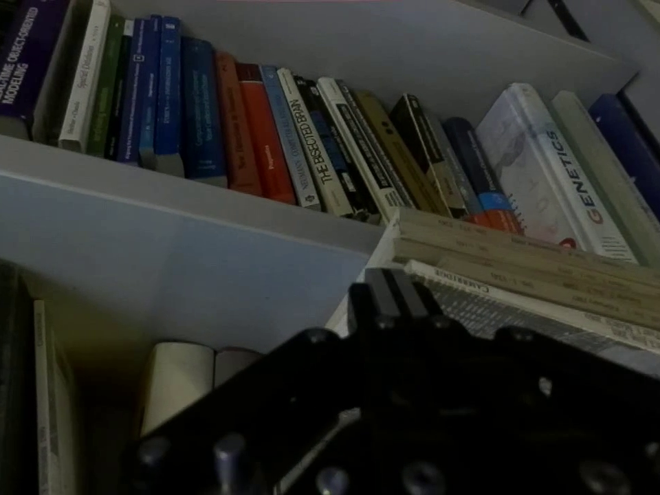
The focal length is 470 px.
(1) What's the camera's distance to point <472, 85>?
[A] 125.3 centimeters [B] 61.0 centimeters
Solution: B
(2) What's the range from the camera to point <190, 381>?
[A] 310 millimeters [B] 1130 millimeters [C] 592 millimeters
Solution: A
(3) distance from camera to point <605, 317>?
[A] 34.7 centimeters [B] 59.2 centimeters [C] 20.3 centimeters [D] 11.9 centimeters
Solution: C
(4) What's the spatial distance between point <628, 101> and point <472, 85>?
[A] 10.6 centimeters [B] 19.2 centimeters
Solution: B
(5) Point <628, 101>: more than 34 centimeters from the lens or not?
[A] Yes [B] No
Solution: A
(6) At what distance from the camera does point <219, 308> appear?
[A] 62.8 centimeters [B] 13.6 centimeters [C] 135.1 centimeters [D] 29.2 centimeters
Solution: D
